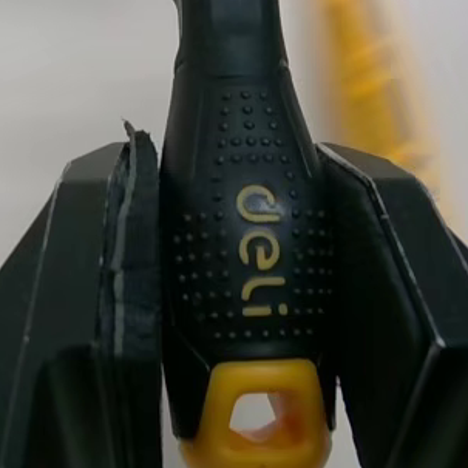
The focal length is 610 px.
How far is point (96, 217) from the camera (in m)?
0.065
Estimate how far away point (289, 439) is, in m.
0.071
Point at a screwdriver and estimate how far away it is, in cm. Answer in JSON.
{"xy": [243, 203], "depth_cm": 7.6}
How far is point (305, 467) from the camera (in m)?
0.071
